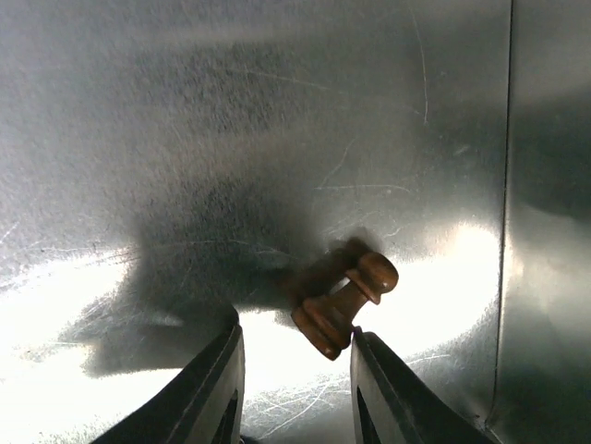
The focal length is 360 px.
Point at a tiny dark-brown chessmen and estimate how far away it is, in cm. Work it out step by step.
Location: (325, 316)
Endpoints: (308, 339), (388, 260)
Apparent span = √((388 − 308)² + (339 − 260)²) = 112 px
Real span ≈ 2.7 cm
Depth = focal length × real span / apparent span = 360 × 2.7 / 112 = 8.7 cm
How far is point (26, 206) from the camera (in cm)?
7.5
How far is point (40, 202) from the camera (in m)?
0.076
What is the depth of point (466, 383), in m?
0.117
